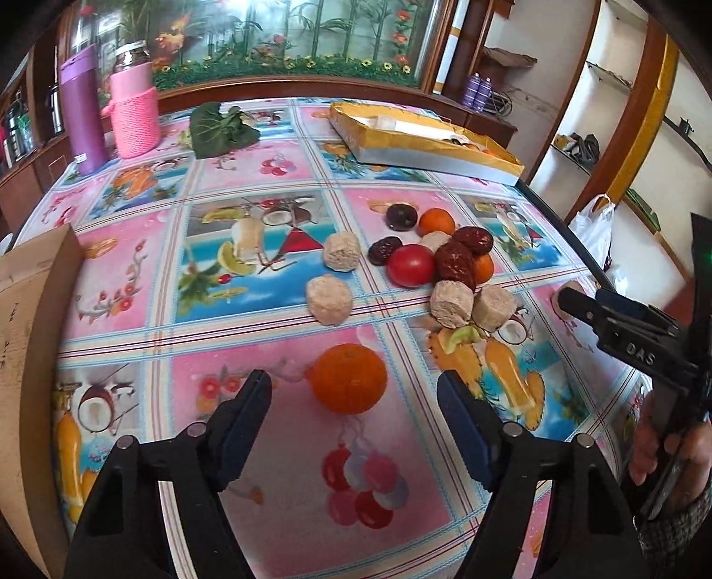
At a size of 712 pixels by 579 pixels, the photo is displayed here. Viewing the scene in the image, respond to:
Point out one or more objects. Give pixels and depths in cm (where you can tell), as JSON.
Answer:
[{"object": "dark plum", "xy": [401, 217], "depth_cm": 22.0}, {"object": "purple flask", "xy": [82, 107]}, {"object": "green leaf", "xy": [220, 129], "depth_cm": 27.1}, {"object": "orange", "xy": [348, 379], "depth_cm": 11.5}, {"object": "pink knit-covered bottle", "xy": [134, 107]}, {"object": "cardboard box", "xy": [31, 321]}]

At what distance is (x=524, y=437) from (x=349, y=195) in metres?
0.243

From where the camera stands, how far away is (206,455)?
0.203ft

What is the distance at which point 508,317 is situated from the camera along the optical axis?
16.5cm

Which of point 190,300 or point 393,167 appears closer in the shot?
point 190,300

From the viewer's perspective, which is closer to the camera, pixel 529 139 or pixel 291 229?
pixel 291 229

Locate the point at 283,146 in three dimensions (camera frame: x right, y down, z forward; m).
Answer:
(-0.093, -0.202, 0.311)

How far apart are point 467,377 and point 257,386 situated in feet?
0.408

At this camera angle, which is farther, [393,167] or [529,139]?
[529,139]

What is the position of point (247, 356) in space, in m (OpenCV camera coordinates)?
(-0.060, 0.031, 0.141)

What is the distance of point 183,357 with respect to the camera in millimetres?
131

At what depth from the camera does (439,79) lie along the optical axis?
115.3 cm

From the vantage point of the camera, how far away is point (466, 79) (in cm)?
105.5

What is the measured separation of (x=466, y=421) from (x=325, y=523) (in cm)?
8.2

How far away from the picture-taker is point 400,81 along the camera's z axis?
1.048 meters

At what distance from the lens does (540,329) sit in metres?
0.193

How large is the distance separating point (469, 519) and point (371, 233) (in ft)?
0.705

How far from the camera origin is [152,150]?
28.5 centimetres
